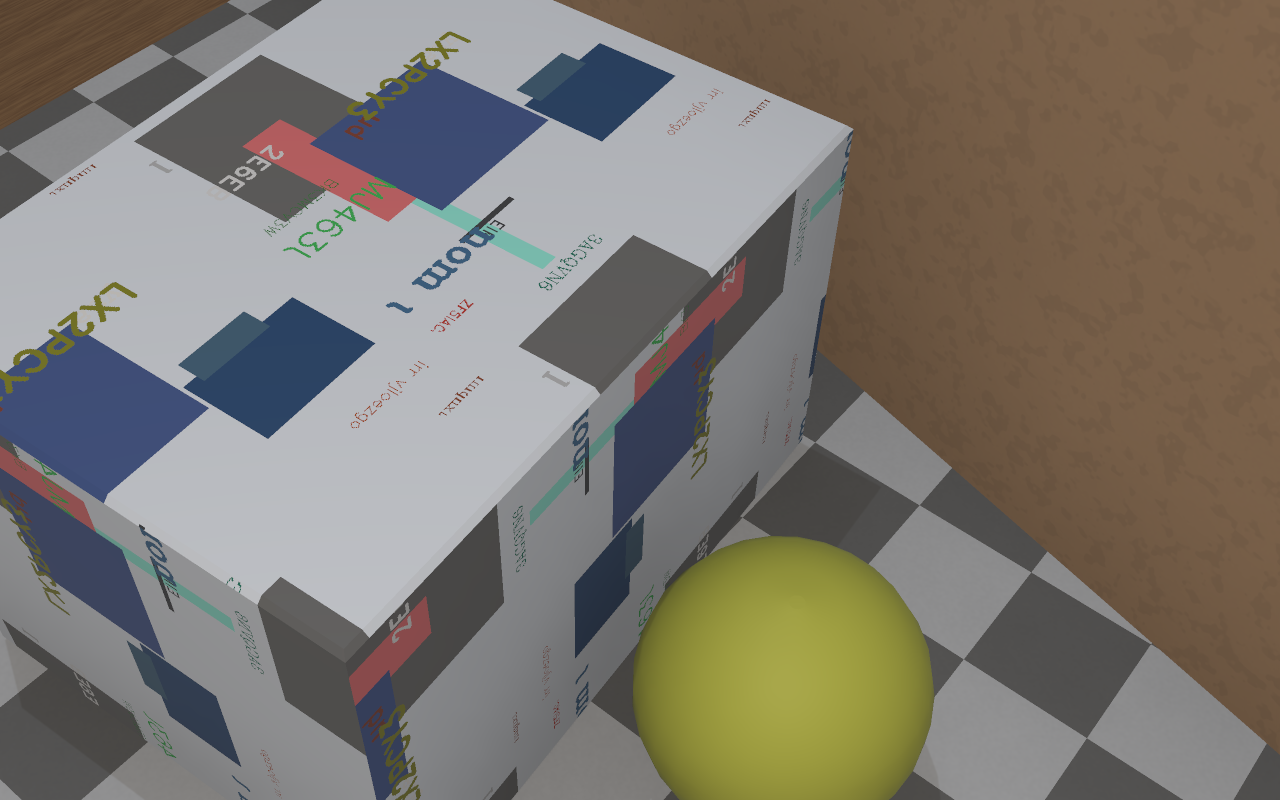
Need to know the nearer one: the surface at (714, 332) or the surface at (795, 436). The surface at (714, 332) is closer.
the depth at the ball located at (782, 677)? 18.2 centimeters or so.
From this vantage point, how far off is the surface at (689, 55)? Close to 26.0 centimeters.
Depth of the surface at (1026, 545) from the viewer? It's about 24.2 centimeters away.
Distance of the surface at (1061, 318) from camera < 39 centimeters? yes
What's the range from the camera to the surface at (1194, 559)? It's about 21.4 centimeters away.
Tell me the distance from the viewpoint to the surface at (109, 431). About 16.6 centimeters.
How far from the ball located at (782, 677) is the surface at (714, 332)? Around 4.5 centimeters, point to point.
